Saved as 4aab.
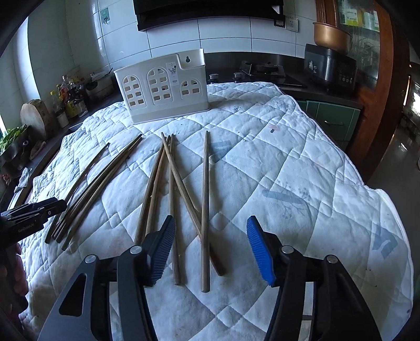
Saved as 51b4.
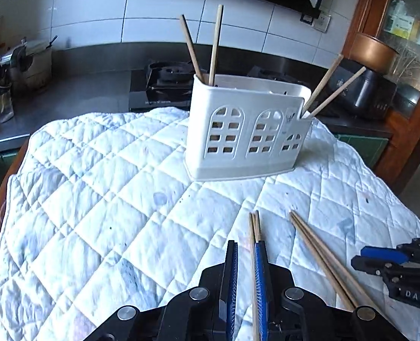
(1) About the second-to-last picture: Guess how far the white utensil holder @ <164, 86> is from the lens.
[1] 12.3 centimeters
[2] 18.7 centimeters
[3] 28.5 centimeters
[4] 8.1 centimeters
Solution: 3
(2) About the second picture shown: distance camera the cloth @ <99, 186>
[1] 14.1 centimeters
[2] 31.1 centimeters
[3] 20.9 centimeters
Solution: 2
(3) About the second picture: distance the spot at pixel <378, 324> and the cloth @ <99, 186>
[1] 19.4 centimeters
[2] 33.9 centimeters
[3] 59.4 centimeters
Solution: 2
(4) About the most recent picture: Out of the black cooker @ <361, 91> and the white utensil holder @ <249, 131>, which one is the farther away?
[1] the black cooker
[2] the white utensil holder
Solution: 1
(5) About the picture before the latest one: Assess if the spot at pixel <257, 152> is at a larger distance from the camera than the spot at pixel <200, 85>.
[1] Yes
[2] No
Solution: 2
